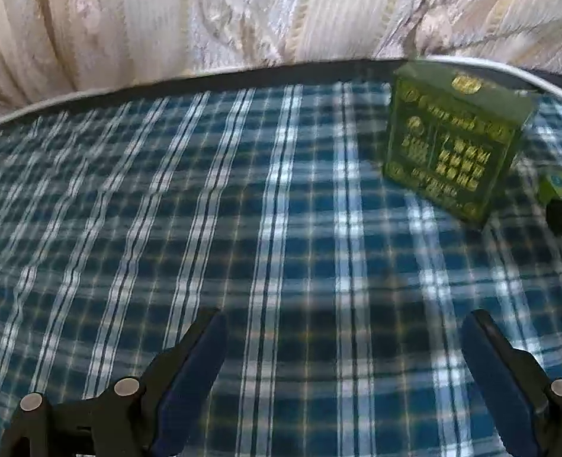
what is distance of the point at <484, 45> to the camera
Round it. Approximately 0.26 m.
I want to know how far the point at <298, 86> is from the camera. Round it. Approximately 0.27 m.
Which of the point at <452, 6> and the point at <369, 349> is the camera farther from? The point at <452, 6>.
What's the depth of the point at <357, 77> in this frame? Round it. Approximately 0.27 m.
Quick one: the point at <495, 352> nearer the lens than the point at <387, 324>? Yes.
